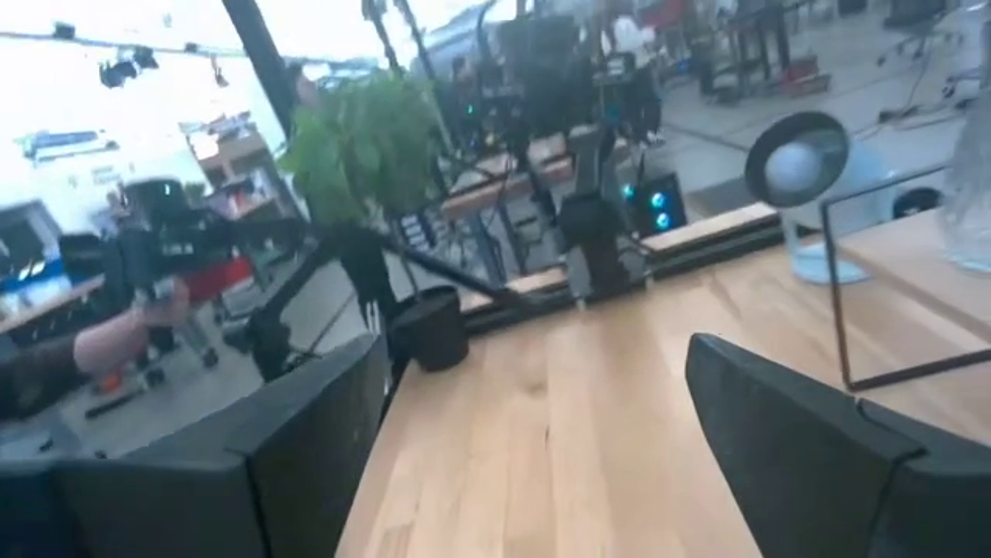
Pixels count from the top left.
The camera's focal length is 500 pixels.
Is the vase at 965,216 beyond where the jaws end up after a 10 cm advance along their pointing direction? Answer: Yes
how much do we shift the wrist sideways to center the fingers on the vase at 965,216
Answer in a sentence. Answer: Centering the tool tip on the vase at 965,216 calls for a sideways translation of 27.5 cm to the right.
